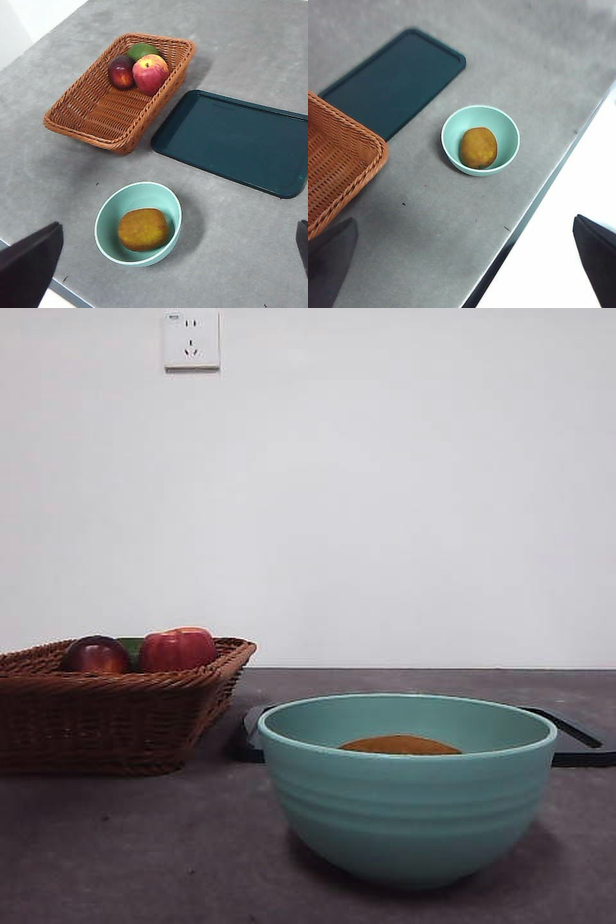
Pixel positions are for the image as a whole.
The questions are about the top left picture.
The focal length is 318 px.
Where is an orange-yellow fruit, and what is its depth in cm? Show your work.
Pixel: (143, 229)
Opposite edges: (117, 230), (168, 230)
Size in the image = 168 - 117 = 51 px
Physical size ≈ 6.9 cm
Distance from the camera = focal length * physical size / size in the image = 318 * 6.9 / 51 = 43.0 cm
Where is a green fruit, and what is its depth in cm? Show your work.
Pixel: (140, 51)
Opposite edges: (127, 55), (154, 47)
Size in the image = sqrt((154 - 127)^2 + (55 - 47)^2) = 28 px
Physical size ≈ 5.9 cm
Distance from the camera = focal length * physical size / size in the image = 318 * 5.9 / 28 = 67.0 cm
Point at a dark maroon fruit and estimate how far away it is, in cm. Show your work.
Pixel: (121, 72)
Opposite edges: (120, 56), (122, 89)
Size in the image = sqrt((122 - 120)^2 + (89 - 56)^2) = 33 px
Physical size ≈ 6.5 cm
Distance from the camera = focal length * physical size / size in the image = 318 * 6.5 / 33 = 62.6 cm
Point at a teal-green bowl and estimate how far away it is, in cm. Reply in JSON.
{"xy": [106, 233], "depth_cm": 43.7}
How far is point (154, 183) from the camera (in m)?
0.454
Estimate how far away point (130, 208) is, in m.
0.472
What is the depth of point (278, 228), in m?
0.438
